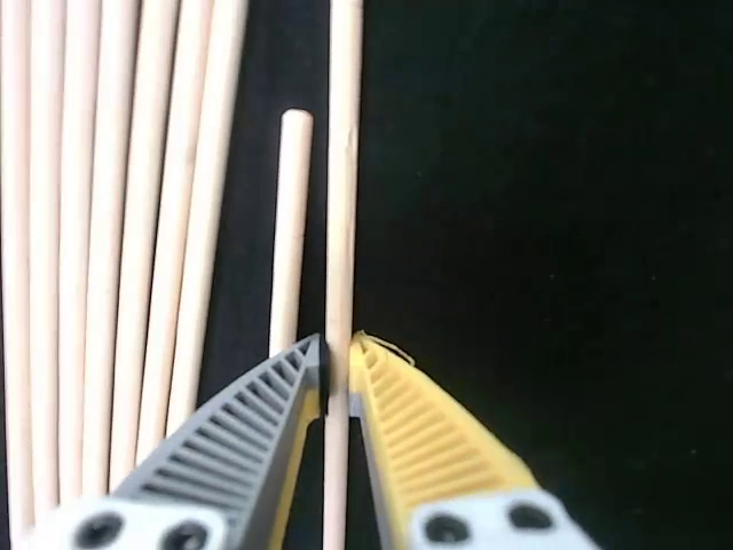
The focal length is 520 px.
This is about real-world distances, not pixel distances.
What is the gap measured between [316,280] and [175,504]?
78 mm

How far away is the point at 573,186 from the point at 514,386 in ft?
0.19

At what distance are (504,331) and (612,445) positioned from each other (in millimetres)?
50

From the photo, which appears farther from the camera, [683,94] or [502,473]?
[683,94]

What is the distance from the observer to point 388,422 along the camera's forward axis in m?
0.10

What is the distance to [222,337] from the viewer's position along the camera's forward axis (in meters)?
0.16

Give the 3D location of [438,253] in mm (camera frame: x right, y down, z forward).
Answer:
(22, -4, 139)

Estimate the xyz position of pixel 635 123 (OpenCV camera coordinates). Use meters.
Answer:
(0.067, -0.035, 0.124)

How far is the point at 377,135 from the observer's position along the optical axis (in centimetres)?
12.9

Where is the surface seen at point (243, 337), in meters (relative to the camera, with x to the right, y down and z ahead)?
(-0.033, 0.020, 0.155)

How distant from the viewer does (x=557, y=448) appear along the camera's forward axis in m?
0.16

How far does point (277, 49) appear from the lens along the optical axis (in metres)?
0.13

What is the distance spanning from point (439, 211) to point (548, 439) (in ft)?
0.26

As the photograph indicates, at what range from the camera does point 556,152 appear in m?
0.13

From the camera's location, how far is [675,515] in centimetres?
16.3

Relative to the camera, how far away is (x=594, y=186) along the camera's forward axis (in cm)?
13.0

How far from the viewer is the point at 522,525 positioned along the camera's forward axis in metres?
0.08

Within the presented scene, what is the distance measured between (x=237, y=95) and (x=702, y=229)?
0.12m

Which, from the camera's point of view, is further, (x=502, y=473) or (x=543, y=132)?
(x=543, y=132)

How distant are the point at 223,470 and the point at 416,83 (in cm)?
9.4

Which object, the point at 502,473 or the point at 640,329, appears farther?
the point at 640,329
